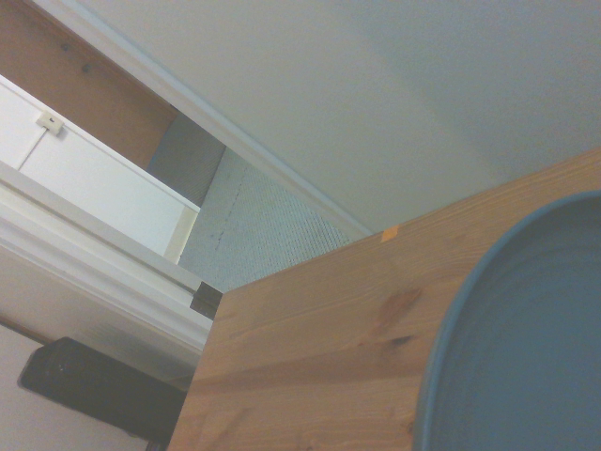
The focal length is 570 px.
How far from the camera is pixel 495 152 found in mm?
894

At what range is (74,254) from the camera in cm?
180.6

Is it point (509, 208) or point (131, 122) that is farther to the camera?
point (131, 122)

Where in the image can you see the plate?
[526,348]

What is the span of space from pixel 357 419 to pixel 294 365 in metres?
0.127

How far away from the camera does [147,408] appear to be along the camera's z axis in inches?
81.43

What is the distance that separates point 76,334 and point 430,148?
1708 mm

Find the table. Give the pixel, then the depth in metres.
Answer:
[310,330], 0.609 metres

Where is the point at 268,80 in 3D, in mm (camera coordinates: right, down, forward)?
(-47, -238, 888)

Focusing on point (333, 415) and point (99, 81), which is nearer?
point (333, 415)

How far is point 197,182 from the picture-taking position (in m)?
4.464

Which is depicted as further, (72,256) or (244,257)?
(244,257)

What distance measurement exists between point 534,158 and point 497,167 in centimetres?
5.9

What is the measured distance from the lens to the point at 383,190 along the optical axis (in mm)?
1043

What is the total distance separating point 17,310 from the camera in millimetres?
2087

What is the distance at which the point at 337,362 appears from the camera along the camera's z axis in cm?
54.6

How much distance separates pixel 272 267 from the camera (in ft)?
8.537

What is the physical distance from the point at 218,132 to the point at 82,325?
4.385 feet

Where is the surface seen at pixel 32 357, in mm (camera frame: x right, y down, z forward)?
(-980, 462, 2118)
